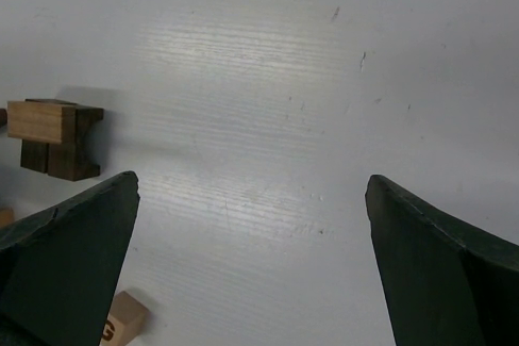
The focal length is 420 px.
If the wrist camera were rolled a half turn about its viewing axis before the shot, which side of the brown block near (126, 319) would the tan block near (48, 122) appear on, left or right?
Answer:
right
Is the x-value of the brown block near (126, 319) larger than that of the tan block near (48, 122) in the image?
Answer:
yes
